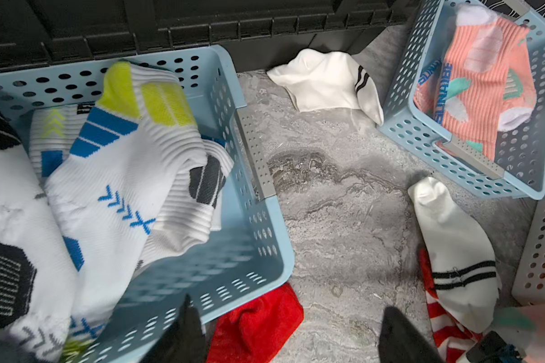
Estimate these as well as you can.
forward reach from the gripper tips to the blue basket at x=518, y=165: 303 mm.
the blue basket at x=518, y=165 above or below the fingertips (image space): Above.
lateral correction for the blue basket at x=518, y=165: Right.
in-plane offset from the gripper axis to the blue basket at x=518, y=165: Right 309 mm; down 113 mm.
